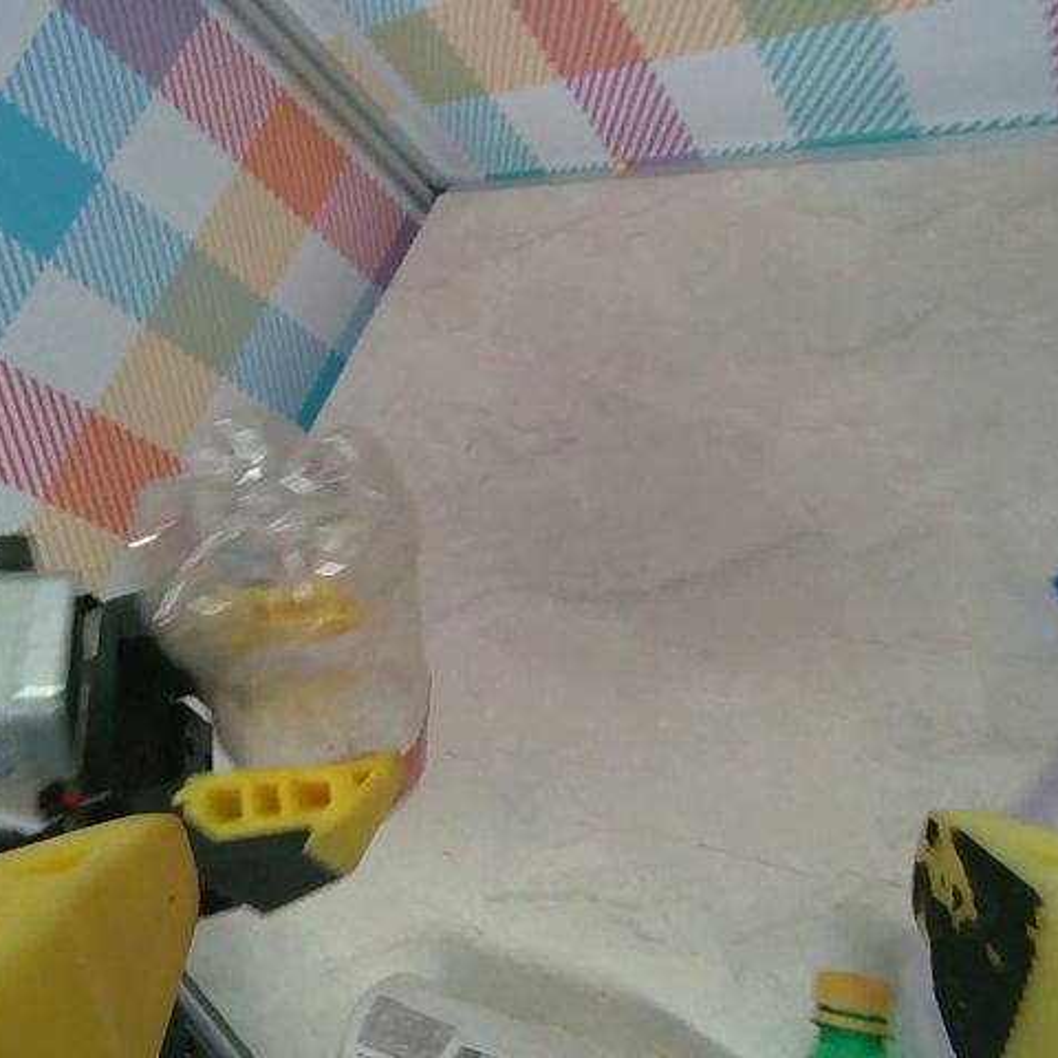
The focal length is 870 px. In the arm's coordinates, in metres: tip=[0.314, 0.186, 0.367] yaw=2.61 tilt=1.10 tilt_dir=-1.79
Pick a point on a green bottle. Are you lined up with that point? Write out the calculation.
Green bottle: pixel (849, 1003)
Going straight down, the gripper lands at: (1012, 1008)
Error right in the picture ≈ -0.053 m
Error up in the picture ≈ 0.001 m
Picture right, in the arm's axes = (cos(yaw), sin(yaw)) = (cos(2.61), sin(2.61)) = (-0.862, 0.507)
Picture up, in the arm's axes = (-sin(yaw), cos(yaw)) = (-0.507, -0.862)
Move = error right × picture right + error up × picture up = -0.053 × (-0.862, 0.507) + 0.001 × (-0.507, -0.862) = (0.045, -0.028) m
Target = tip + move = (0.314, 0.186) + (0.045, -0.028) = (0.359, 0.158) m
Length of the move = √(0.045² + (-0.028)²) = 0.053 m
Lined up (within 0.02 m)? 0.053 ≥ 0.02, so no
